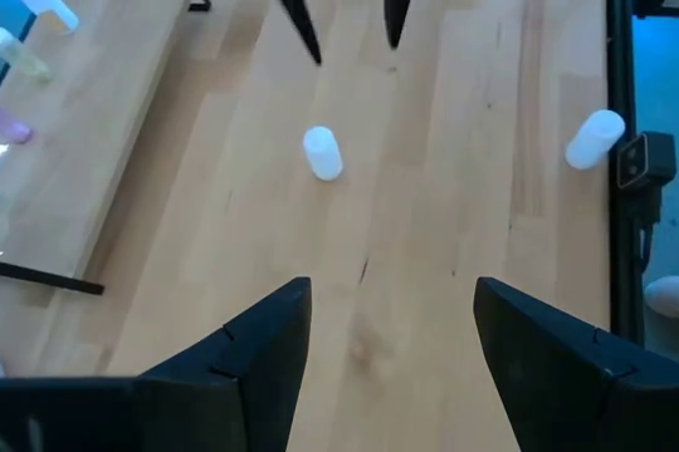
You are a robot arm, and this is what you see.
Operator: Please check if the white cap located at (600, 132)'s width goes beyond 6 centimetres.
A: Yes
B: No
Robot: B
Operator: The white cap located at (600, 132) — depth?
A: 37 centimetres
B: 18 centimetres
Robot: A
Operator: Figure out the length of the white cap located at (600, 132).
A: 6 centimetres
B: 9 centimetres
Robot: A
